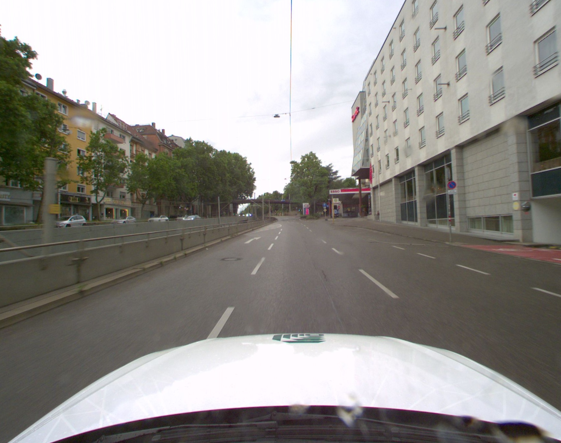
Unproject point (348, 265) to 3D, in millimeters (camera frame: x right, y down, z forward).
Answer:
(2053, 1309, 9418)

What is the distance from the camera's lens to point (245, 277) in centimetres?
800

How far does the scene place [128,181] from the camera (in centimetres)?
5458

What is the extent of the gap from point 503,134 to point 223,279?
1731cm

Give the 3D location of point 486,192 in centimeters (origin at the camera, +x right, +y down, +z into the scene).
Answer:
(1237, -169, 1834)

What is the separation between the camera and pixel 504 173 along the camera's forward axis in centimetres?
1665

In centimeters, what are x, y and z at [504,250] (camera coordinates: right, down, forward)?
(850, 106, 1158)

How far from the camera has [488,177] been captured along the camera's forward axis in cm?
1804

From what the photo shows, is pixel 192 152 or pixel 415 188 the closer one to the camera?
pixel 415 188

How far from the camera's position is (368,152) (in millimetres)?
42967

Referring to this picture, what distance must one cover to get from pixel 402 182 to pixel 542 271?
2702 cm

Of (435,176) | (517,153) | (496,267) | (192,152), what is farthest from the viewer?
(192,152)

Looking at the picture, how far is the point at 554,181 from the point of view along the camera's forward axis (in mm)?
13487

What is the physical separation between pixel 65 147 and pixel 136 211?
26.3 m

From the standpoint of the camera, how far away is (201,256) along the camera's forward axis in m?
12.4

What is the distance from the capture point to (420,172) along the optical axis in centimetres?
2698

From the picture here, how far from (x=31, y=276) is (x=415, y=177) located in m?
27.6

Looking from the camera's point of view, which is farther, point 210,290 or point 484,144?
point 484,144

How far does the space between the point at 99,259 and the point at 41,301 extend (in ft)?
7.57

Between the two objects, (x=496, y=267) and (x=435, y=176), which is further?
(x=435, y=176)

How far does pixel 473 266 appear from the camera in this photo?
8.79 meters

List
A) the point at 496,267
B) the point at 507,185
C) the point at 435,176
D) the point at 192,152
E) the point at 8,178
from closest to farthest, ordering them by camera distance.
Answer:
the point at 496,267 → the point at 507,185 → the point at 435,176 → the point at 8,178 → the point at 192,152

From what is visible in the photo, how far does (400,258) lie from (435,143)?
16.4m
